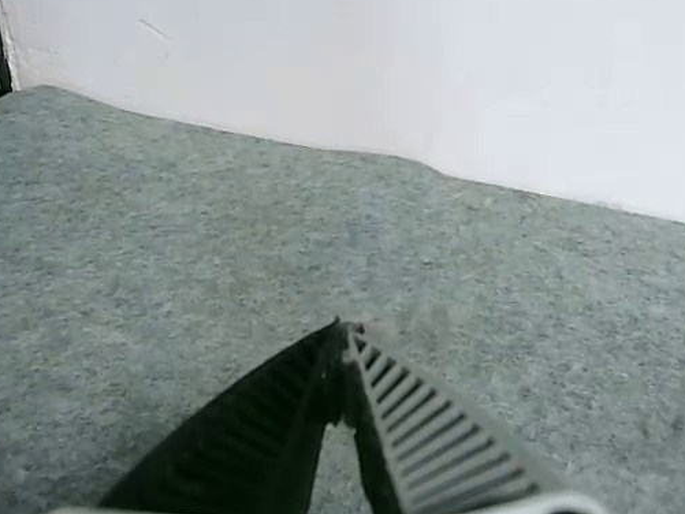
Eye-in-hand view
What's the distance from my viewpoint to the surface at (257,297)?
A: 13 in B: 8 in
A
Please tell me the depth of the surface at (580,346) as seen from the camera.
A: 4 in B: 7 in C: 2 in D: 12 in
D
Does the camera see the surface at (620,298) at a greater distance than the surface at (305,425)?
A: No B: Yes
B
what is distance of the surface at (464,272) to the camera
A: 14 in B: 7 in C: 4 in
A
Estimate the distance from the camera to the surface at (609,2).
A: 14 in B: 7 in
A
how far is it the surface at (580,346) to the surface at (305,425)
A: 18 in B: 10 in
B
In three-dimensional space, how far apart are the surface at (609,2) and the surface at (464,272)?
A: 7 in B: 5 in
A
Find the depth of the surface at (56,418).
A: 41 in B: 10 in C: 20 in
B
